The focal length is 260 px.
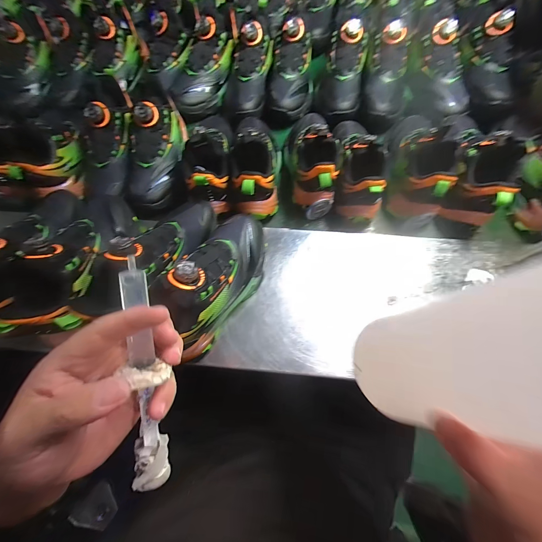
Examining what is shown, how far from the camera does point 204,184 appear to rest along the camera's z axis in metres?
0.394

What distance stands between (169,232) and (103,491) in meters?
0.288

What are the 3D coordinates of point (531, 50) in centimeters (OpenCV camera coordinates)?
(53.1, -44.9, 55.1)

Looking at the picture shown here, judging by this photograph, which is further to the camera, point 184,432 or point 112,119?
point 112,119

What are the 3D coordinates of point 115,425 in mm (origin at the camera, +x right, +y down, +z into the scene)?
(-113, 113, 185)

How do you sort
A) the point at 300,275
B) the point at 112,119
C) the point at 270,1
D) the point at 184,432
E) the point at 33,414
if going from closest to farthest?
the point at 33,414, the point at 184,432, the point at 300,275, the point at 112,119, the point at 270,1

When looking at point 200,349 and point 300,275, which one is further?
point 300,275

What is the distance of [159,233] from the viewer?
36.3cm

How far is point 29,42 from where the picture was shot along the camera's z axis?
0.599 metres

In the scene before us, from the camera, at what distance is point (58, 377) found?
0.157 m

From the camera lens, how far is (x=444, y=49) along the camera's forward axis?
1.803 feet

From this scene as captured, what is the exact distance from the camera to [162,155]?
1.560 ft

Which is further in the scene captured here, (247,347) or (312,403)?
(312,403)

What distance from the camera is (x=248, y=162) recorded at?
42.8cm

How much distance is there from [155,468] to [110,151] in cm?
50.6

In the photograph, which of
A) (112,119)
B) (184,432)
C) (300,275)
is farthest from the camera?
(112,119)

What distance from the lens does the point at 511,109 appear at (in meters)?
0.519

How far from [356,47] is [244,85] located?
25.5cm

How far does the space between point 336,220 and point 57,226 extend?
458 mm

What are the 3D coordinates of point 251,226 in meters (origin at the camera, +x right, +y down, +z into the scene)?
(-0.030, -0.066, 0.396)

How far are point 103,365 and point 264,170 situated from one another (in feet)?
1.173

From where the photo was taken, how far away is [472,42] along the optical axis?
566 millimetres

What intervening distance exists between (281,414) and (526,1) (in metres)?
0.927
